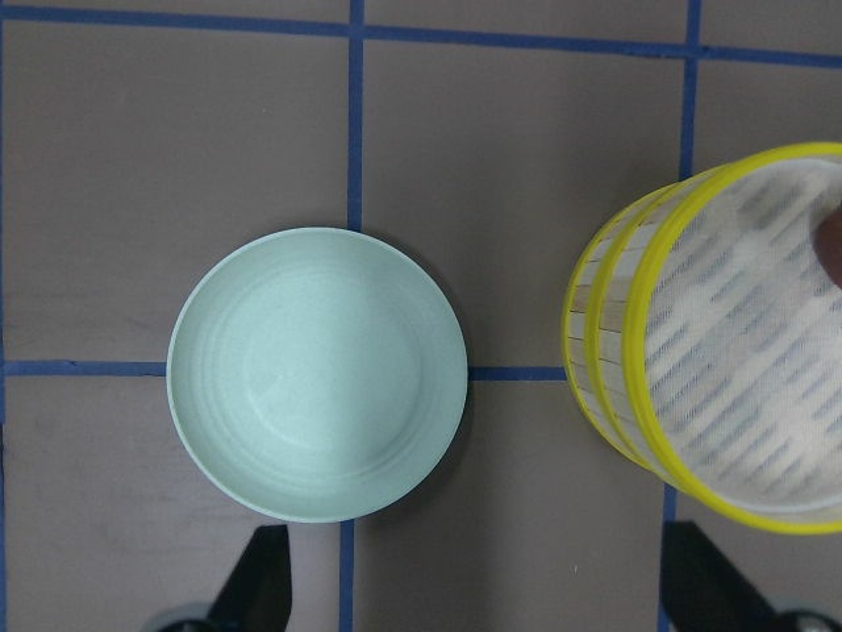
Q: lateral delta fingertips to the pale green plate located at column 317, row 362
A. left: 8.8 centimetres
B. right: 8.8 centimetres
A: A
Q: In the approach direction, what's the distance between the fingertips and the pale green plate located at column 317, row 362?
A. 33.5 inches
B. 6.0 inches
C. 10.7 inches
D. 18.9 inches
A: C
